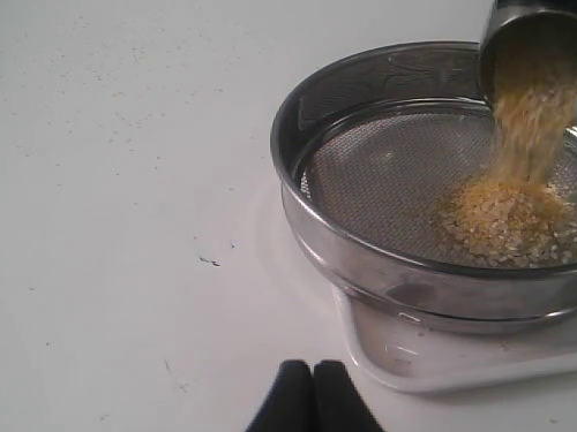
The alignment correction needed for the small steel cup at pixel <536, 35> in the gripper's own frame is 102 mm right and 72 mm up.
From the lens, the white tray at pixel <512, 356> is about 267 mm away.
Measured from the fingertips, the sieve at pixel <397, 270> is 136 mm away.
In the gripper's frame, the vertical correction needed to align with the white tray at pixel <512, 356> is 68 mm down.
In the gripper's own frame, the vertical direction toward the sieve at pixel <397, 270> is down.
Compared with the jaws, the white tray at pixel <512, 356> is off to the right.
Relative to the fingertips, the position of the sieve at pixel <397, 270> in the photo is higher.
